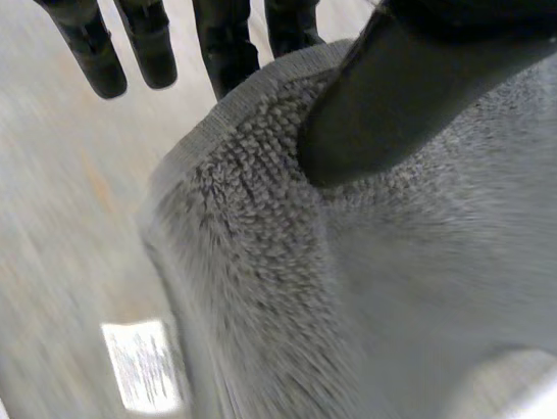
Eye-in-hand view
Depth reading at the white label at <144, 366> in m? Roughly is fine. approximately 0.54 meters
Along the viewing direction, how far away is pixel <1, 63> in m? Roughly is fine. approximately 0.59 meters
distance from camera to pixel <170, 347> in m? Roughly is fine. approximately 0.55 meters
